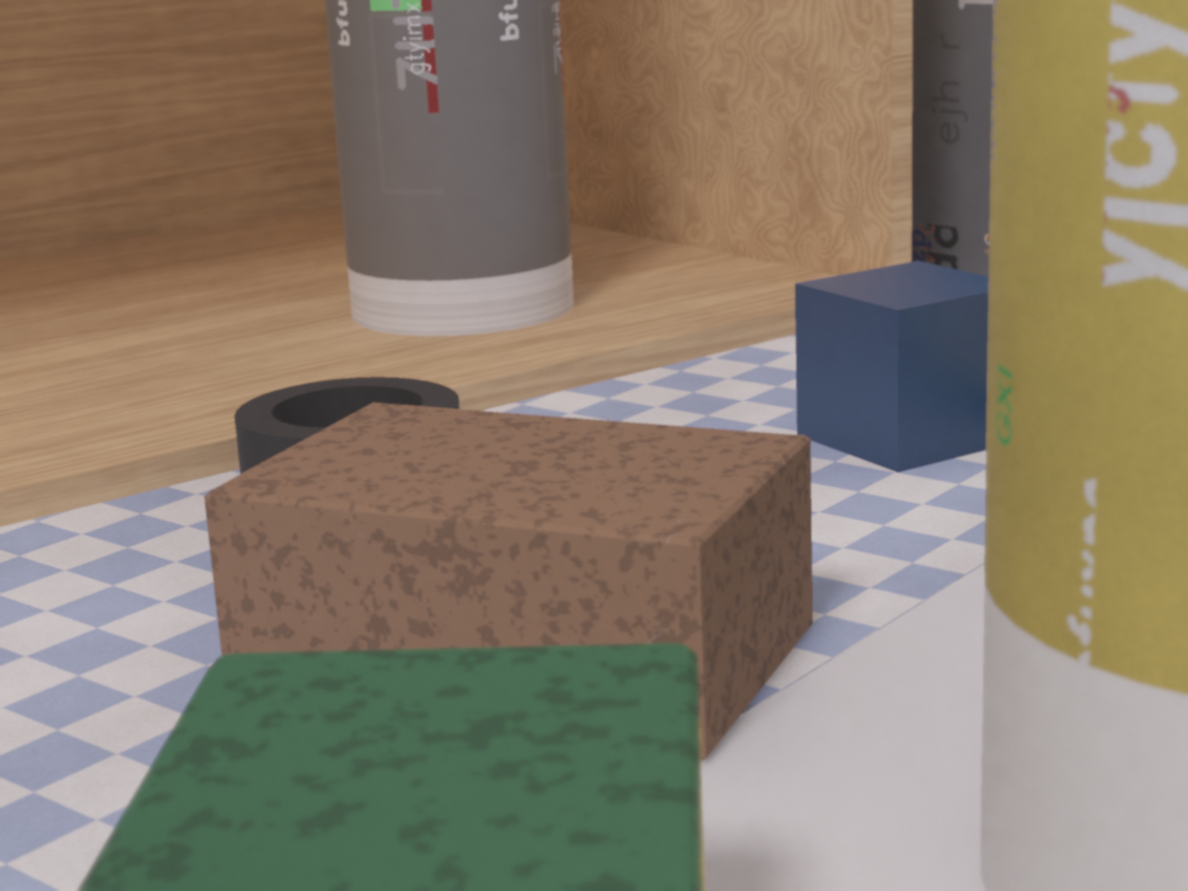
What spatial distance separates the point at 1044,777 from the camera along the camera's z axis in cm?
21.9

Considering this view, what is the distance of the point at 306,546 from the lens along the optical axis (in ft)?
0.967

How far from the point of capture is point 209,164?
684 millimetres

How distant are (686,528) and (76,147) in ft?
1.444

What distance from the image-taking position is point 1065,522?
207 millimetres

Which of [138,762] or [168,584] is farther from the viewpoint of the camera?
[168,584]

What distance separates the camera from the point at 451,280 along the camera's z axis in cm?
50.4

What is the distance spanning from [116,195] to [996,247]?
0.501 m

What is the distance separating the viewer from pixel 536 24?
1.633 feet

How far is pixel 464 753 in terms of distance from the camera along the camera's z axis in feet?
0.632

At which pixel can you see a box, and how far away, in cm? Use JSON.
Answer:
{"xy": [523, 542], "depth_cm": 27.9}

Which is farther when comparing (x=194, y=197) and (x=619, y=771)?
(x=194, y=197)

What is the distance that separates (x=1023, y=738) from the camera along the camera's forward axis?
0.222 meters

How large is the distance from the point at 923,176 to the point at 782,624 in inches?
12.10

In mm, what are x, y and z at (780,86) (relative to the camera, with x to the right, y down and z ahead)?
(55, -106, 562)

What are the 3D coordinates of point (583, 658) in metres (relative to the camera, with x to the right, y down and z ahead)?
(-0.001, 0.024, 0.215)

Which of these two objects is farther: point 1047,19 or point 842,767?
point 842,767

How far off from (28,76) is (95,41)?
0.027 metres
